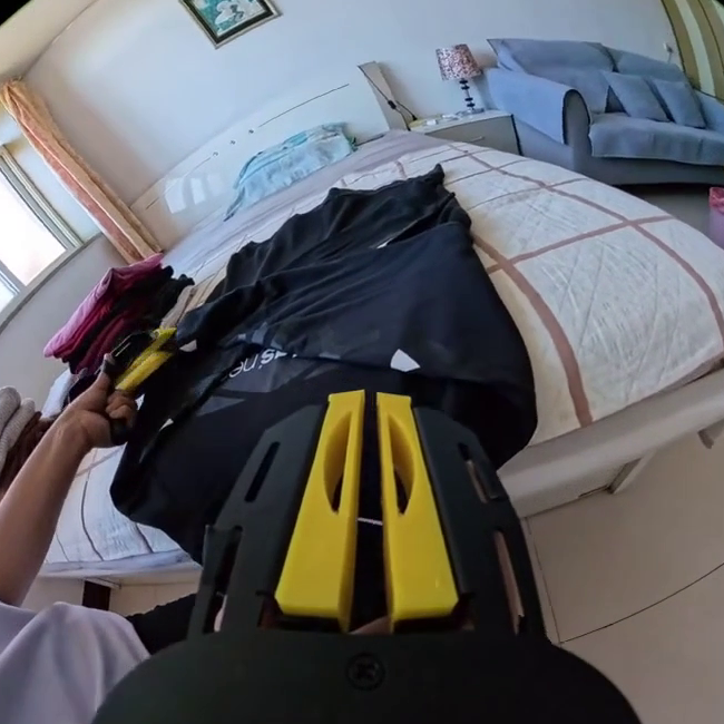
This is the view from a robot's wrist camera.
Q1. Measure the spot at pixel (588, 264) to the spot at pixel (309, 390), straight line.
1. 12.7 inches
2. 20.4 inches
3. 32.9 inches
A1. 1

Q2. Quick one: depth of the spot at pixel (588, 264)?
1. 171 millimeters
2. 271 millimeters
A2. 2

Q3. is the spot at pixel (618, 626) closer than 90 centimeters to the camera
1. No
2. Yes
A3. 2

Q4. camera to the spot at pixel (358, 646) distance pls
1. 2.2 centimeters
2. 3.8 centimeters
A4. 2

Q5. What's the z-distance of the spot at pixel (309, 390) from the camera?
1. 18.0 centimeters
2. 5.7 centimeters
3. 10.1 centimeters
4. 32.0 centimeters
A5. 4

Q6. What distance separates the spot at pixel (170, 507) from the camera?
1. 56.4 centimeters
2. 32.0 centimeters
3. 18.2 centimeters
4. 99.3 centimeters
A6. 2

